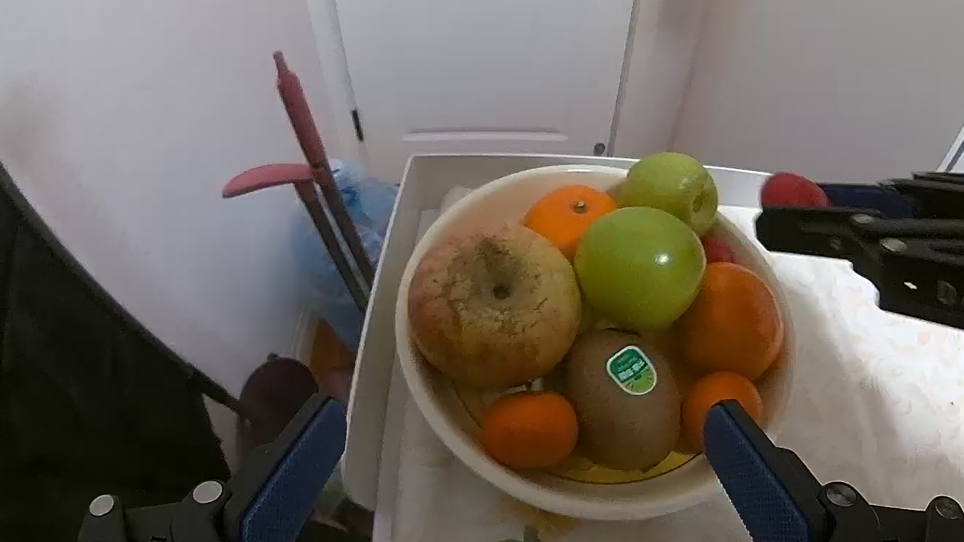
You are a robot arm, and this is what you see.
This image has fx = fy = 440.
If the small red fruit seen at (785, 188) were nudged slightly rightward in the image, would it get farther sideways from the brownish apple seen at (495, 298)?
=> Yes.
Would the small red fruit seen at (785, 188) have to shift right in the image to move horizontally toward the brownish apple seen at (495, 298)?
=> No.
Turn the image a quarter turn counterclockwise. Which of the kiwi or the small red fruit seen at (785, 188) would then be further left?
=> The small red fruit.
